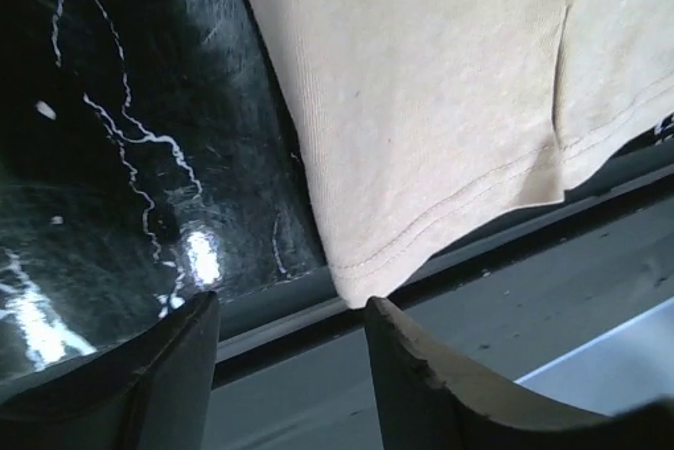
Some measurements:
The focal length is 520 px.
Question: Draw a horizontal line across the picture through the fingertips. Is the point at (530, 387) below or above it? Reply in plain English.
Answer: The point at (530, 387) appears below the fingertips in the picture.

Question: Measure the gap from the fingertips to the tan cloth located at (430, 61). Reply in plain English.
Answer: The straight-line distance between the gripper tips and the tan cloth located at (430, 61) is 81 mm.

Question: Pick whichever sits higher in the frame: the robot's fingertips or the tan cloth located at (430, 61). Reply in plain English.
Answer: In the frame, the tan cloth located at (430, 61) appears higher than the robot's fingertips.

